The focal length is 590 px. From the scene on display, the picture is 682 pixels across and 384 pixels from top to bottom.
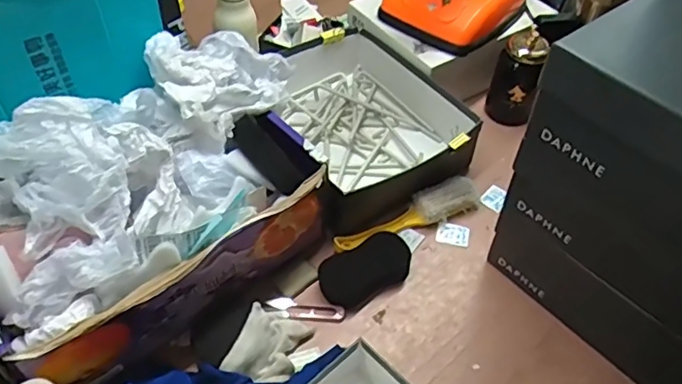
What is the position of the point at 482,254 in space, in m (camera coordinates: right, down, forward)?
(0.193, 0.085, 0.805)

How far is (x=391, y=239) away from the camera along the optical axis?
0.78m

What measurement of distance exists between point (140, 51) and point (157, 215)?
223mm

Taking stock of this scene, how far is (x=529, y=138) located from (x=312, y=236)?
300 mm

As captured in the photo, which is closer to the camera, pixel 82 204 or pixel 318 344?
pixel 82 204

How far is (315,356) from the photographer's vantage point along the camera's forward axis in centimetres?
70.3

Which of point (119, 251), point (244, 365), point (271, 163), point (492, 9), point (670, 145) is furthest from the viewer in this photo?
point (492, 9)

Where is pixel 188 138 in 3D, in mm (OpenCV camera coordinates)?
(-186, -65, 720)

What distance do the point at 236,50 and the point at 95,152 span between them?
241mm

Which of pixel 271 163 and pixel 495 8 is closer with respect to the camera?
pixel 271 163

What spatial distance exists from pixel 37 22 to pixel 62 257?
0.27 m

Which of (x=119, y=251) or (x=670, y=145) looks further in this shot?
(x=119, y=251)

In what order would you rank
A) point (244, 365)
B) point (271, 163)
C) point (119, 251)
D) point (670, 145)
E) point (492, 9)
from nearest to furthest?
point (670, 145), point (119, 251), point (244, 365), point (271, 163), point (492, 9)

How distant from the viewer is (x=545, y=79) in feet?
1.85

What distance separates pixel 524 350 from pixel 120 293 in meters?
0.47

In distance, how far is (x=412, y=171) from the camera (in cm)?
81.7

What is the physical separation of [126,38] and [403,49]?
1.362 feet

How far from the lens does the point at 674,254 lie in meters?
0.54

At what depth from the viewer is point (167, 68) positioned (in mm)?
700

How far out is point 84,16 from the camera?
68.4 cm

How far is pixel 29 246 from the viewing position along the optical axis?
1.965ft

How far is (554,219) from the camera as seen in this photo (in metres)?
0.65

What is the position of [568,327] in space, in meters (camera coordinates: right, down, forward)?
(0.285, 0.169, 0.738)
